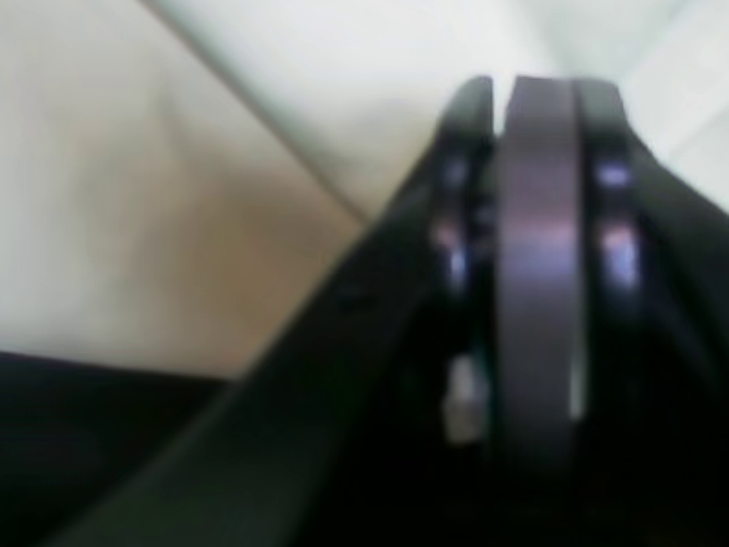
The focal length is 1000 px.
Question: Depth reading at pixel <673, 321>? [cm]
Answer: 8.6 cm

Question: Let me know the depth of pixel <234, 544>. [cm]
Answer: 6.5 cm

Question: Okay, pixel <285, 500> versus pixel <622, 305>: which one's closer to the camera?
Answer: pixel <285, 500>

Question: how far away is pixel <285, 500> from pixel <691, 33>
[cm]
Answer: 12.2 cm

Question: Depth to pixel <343, 219>, please. [cm]
Answer: 18.1 cm

Question: how far away is pixel <708, 53> from the camera in this shot
[cm]
Answer: 15.9 cm

Question: Give the depth of pixel <691, 33> relative to the camera. [cm]
Answer: 15.9 cm

Question: What is the distance between pixel <708, 53> and pixel <343, 219>, measured point to point? [cm]
Answer: 7.0 cm

